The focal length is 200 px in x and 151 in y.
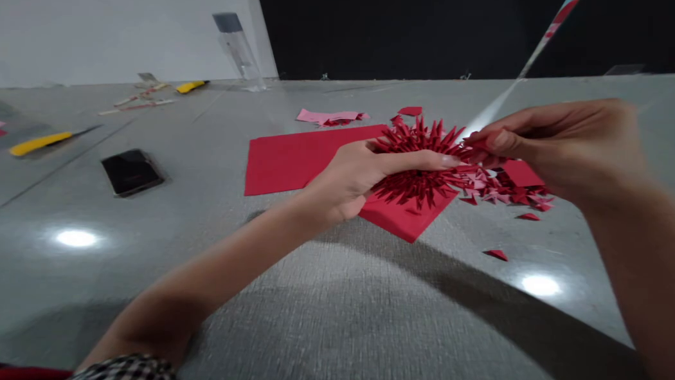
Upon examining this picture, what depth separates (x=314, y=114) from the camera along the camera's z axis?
0.536 m

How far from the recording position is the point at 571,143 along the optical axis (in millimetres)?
129

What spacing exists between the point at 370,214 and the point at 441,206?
112 mm

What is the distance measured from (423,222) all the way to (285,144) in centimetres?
35.6

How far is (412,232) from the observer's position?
0.274 metres

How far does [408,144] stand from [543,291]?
0.902 feet

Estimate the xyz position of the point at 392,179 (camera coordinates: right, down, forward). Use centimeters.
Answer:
(4.9, -1.1, 17.8)

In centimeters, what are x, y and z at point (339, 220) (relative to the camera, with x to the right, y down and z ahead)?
(0.1, 3.4, 15.9)

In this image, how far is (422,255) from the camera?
24.9 cm

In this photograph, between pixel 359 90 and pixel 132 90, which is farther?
pixel 132 90

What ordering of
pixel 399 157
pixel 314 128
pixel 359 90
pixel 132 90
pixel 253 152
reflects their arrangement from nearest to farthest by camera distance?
pixel 399 157 → pixel 253 152 → pixel 314 128 → pixel 359 90 → pixel 132 90

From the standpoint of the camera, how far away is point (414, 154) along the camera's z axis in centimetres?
14.3

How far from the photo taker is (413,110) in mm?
528

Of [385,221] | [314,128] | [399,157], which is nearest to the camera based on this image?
[399,157]

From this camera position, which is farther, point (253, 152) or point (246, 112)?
point (246, 112)

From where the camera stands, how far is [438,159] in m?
0.146

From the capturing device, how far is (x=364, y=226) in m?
0.287

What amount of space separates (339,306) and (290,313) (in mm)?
56

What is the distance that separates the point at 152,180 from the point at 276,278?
0.346m

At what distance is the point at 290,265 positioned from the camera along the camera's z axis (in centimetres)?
25.0

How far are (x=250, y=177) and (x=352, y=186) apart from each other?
300 mm

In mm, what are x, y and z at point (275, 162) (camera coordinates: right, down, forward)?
(-122, -68, 414)
